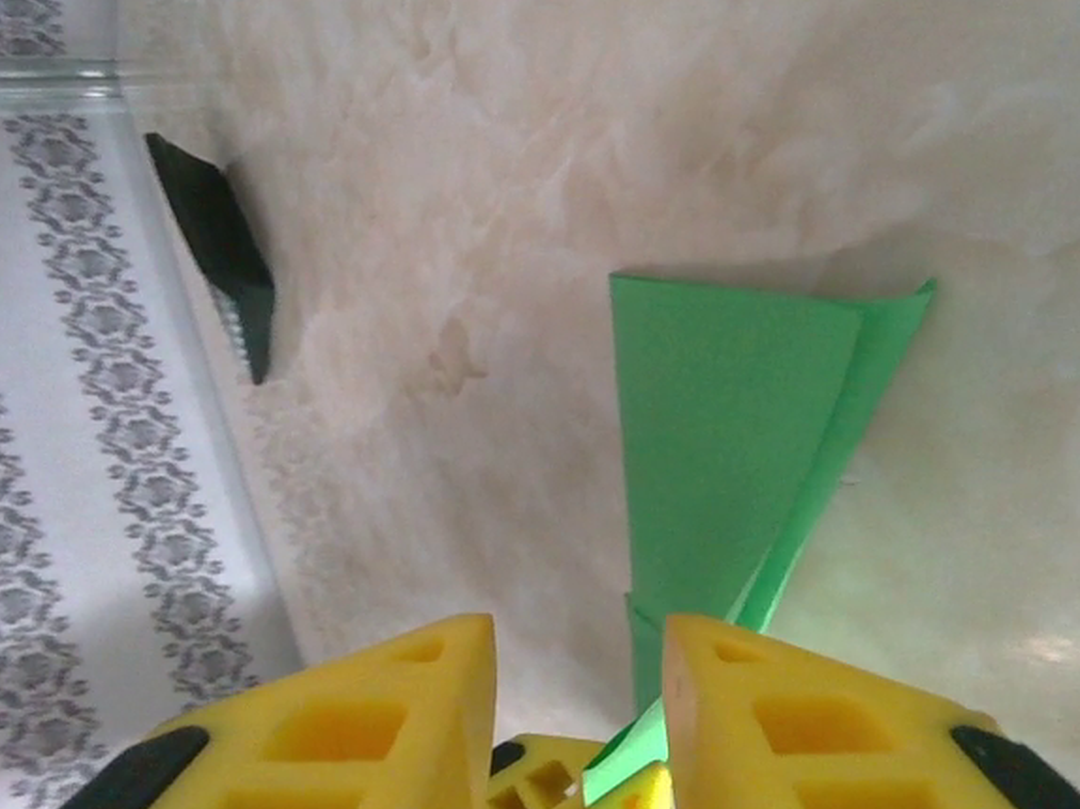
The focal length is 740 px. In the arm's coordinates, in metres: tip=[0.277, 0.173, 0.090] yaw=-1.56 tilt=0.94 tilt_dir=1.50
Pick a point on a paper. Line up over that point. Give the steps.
Paper: pixel (727, 439)
Spot straight below the gripper: (925, 462)
Error right in the picture ≈ -0.045 m
Error up in the picture ≈ -0.013 m (measured in the arm's xy plane; from this camera angle, the point appears above the landing spot)
Picture right, in the arm's axes = (cos(yaw), sin(yaw)) = (cos(-1.56), sin(-1.56)) = (0.011, -1.000)
Picture up, in the arm's axes = (-sin(yaw), cos(yaw)) = (1.000, 0.011)
Move = error right × picture right + error up × picture up = -0.045 × (0.011, -1.000) + (-0.013) × (1.000, 0.011) = (-0.013, 0.045) m
New position = tip + move = (0.277, 0.173) + (-0.013, 0.045) = (0.264, 0.218) m
Distance to move = √((-0.013)² + 0.045²) = 0.047 m
Already lined up (within 0.02 m)? 0.047 ≥ 0.02, so no
